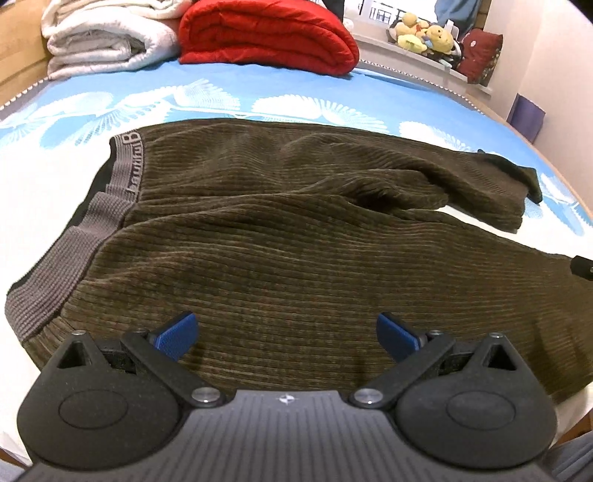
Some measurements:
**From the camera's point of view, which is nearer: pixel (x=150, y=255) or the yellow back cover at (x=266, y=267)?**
Not in this picture.

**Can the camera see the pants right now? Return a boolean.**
True

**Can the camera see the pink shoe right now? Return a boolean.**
False

